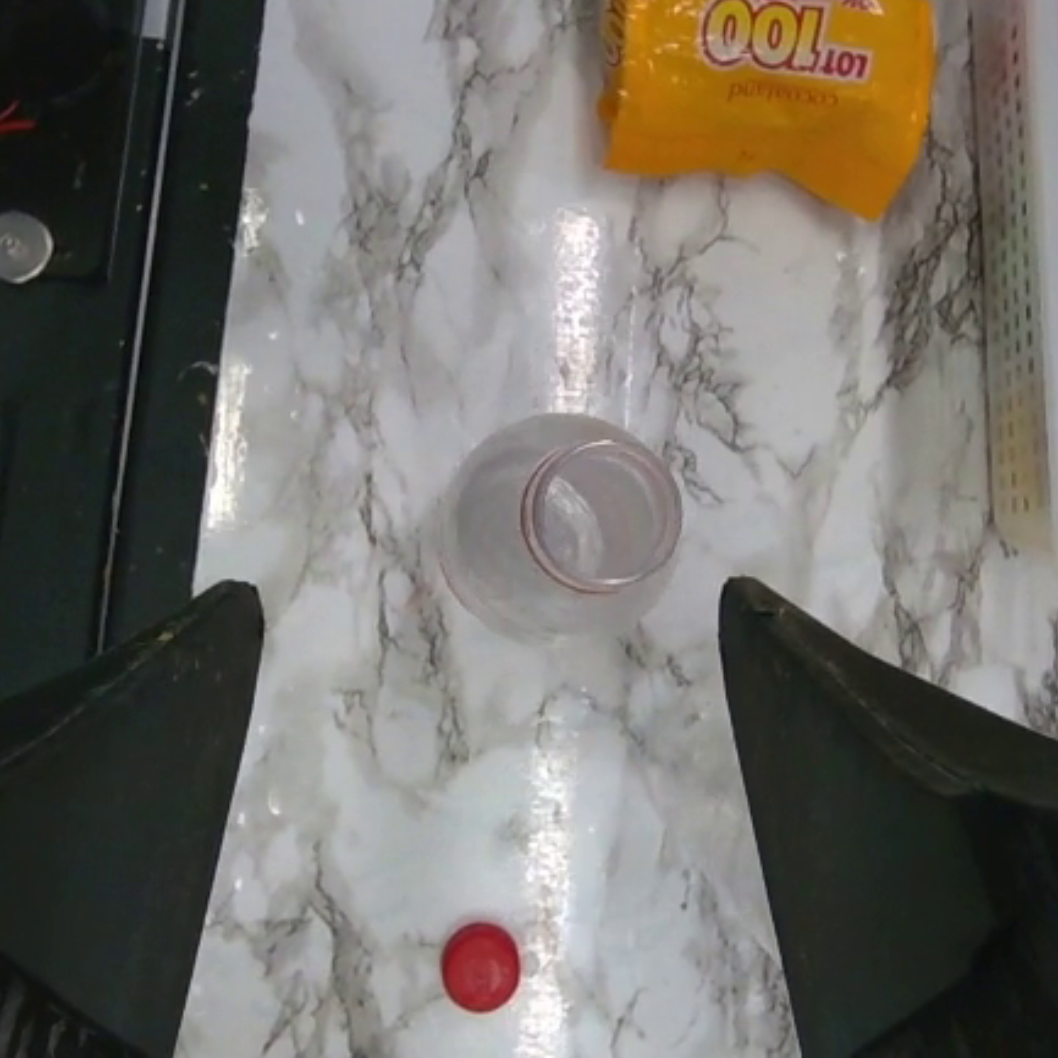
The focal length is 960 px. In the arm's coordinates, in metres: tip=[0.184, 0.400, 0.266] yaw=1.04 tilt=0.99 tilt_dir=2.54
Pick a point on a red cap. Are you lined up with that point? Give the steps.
Red cap: pixel (482, 966)
Going straight down, the gripper lands at: (444, 593)
Gap right in the picture ≈ 0.014 m
Gap up in the picture ≈ -0.147 m
Picture right, in the arm's axes = (cos(yaw), sin(yaw)) = (cos(1.04), sin(1.04)) = (0.506, 0.862)
Picture up, in the arm's axes = (-sin(yaw), cos(yaw)) = (-0.862, 0.506)
Move = gap right × picture right + gap up × picture up = 0.014 × (0.506, 0.862) + (-0.147) × (-0.862, 0.506) = (0.134, -0.062) m
Target = tip + move = (0.184, 0.400) + (0.134, -0.062) = (0.318, 0.338) m
Length of the move = √(0.134² + (-0.062)²) = 0.148 m
Lined up (within 0.02 m)? 0.148 ≥ 0.02, so no
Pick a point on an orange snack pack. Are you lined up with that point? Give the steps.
Orange snack pack: pixel (770, 45)
Going straight down, the gripper lands at: (444, 593)
Gap right in the picture ≈ 0.122 m
Gap up in the picture ≈ 0.206 m
Picture right, in the arm's axes = (cos(yaw), sin(yaw)) = (cos(1.04), sin(1.04)) = (0.506, 0.862)
Picture up, in the arm's axes = (-sin(yaw), cos(yaw)) = (-0.862, 0.506)
Move = gap right × picture right + gap up × picture up = 0.122 × (0.506, 0.862) + 0.206 × (-0.862, 0.506) = (-0.116, 0.209) m
Target = tip + move = (0.184, 0.400) + (-0.116, 0.209) = (0.068, 0.609) m
Length of the move = √((-0.116)² + 0.209²) = 0.239 m
Lined up (within 0.02 m)? 0.239 ≥ 0.02, so no
